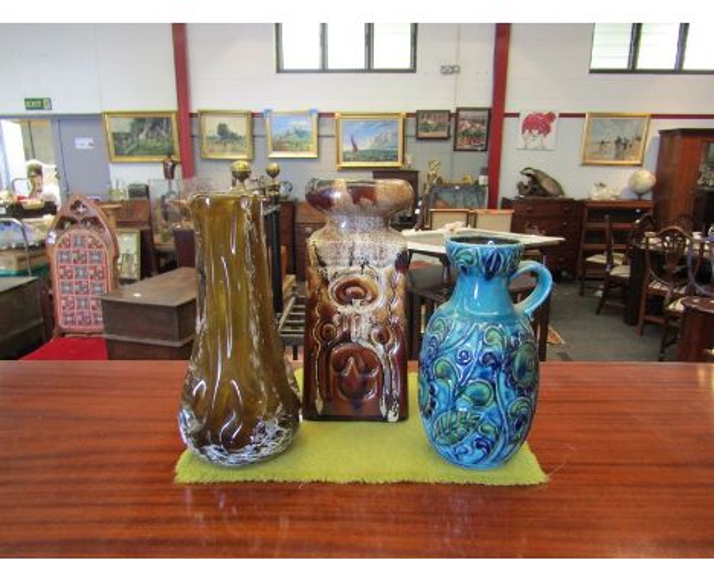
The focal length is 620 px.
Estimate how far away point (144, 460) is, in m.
0.641
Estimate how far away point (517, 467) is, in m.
0.619
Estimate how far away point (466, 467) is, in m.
0.614
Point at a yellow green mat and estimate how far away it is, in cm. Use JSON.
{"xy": [362, 457], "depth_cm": 63.6}
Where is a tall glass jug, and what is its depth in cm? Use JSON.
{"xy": [237, 339], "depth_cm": 59.3}
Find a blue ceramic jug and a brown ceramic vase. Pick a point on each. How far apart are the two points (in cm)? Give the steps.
Blue ceramic jug: pixel (481, 356), depth ≈ 56.3 cm
Brown ceramic vase: pixel (357, 302), depth ≈ 66.3 cm
Gap in the image plane ≈ 12.1 cm
Depth gap = 66.3 − 56.3 = 10.0 cm
Distance = √(gap in the image plane² + depth gap²) = √(12.1² + 10.0²) = 15.7 cm
